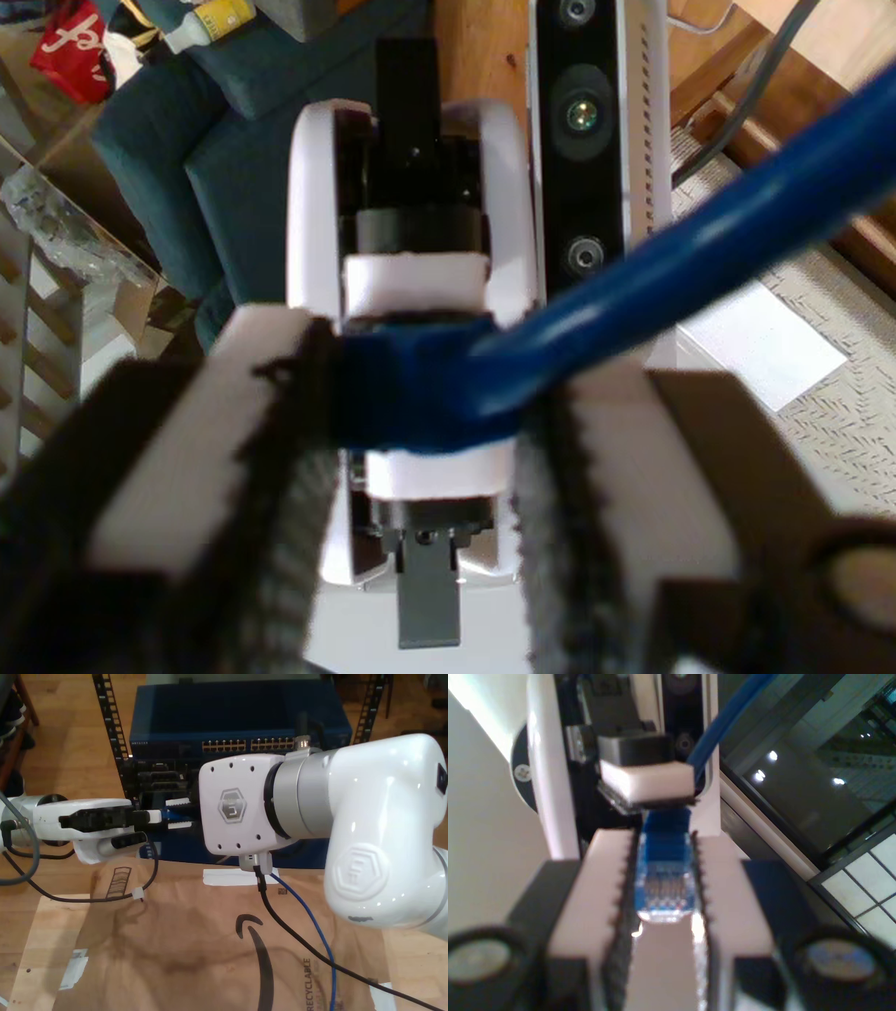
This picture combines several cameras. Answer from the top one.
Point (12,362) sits 3.43 m from the camera.
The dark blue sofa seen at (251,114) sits 2.21 m from the camera.
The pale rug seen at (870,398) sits 1.45 m from the camera.
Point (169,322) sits 3.34 m from the camera.
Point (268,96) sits 2.20 m from the camera.
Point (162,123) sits 2.17 m from the camera.
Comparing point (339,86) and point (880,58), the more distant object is point (339,86).
